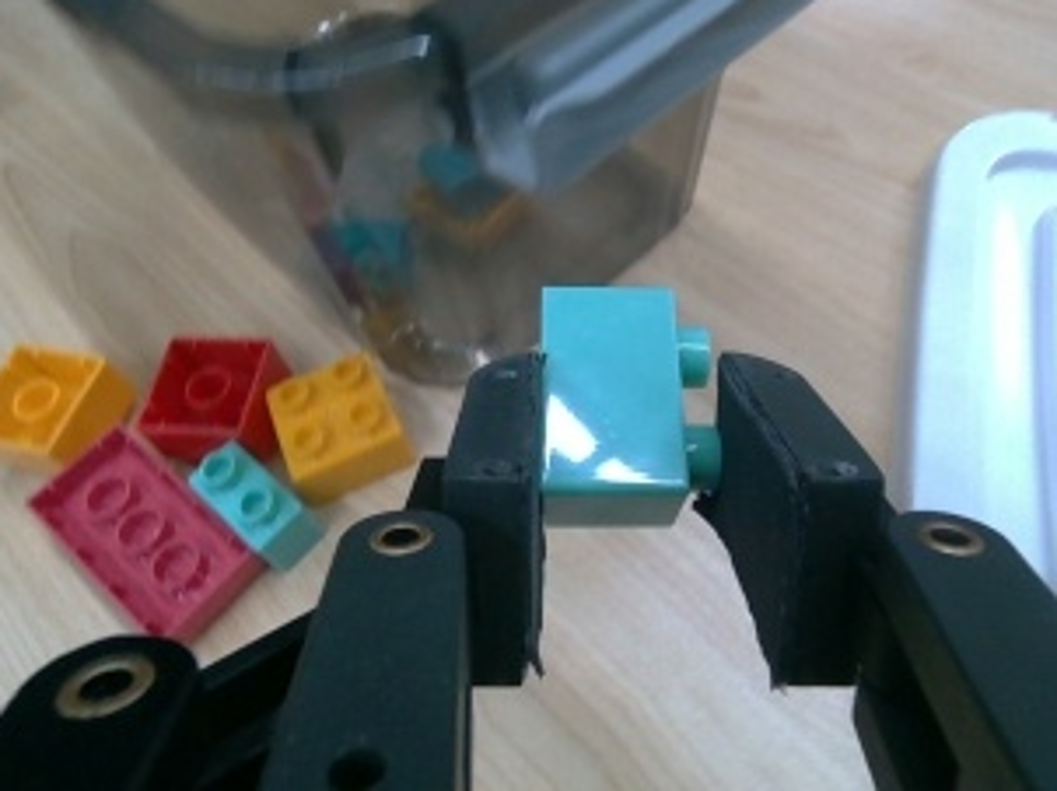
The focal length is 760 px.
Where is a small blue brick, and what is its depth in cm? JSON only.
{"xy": [232, 484], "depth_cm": 19.8}
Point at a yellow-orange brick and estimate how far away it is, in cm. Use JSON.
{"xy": [341, 432], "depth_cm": 20.7}
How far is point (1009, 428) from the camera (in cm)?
20.9
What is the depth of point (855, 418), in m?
0.220
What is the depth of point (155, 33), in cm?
12.3
